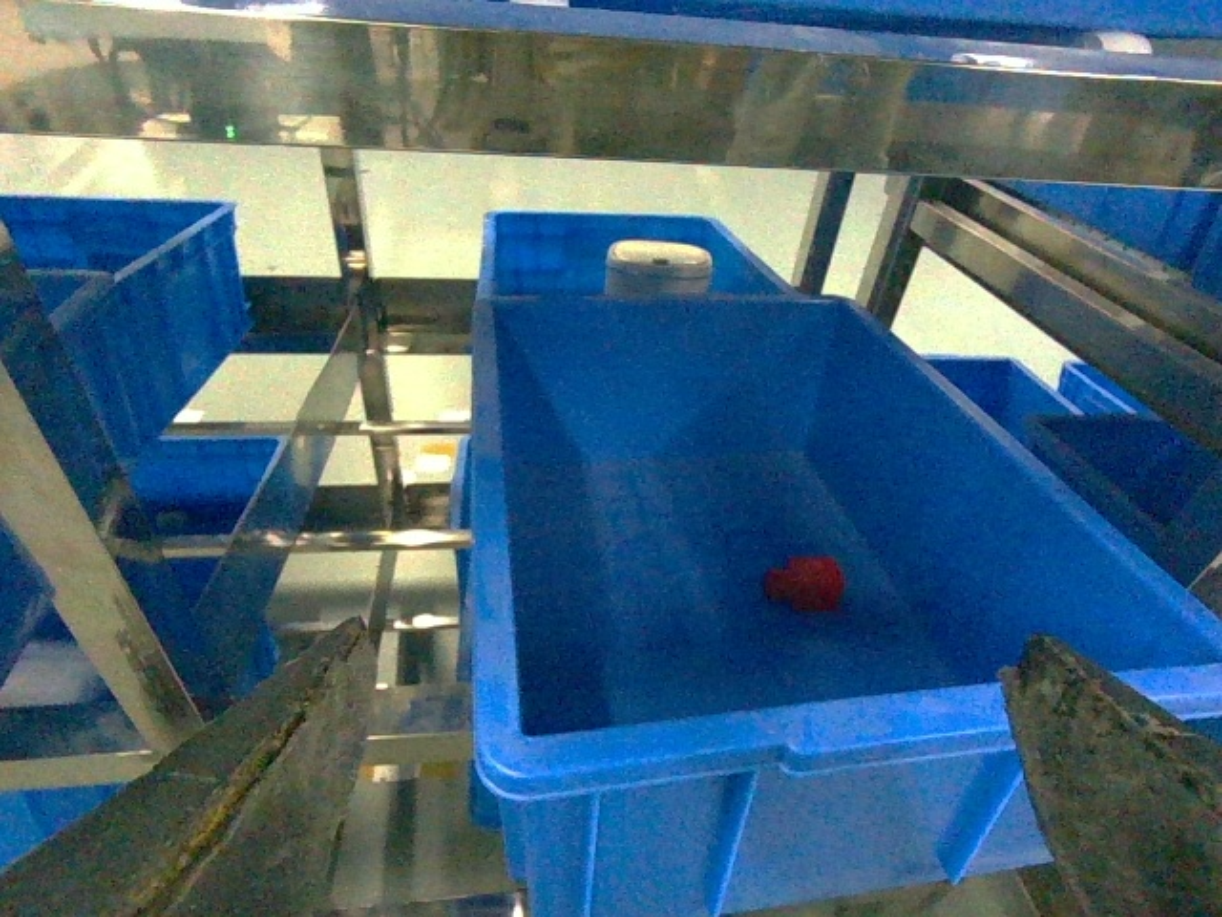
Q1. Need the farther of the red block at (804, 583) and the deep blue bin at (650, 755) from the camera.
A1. red block

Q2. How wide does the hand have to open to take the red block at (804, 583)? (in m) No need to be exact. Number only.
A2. 0.04

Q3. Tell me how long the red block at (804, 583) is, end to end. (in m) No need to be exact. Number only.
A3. 0.06

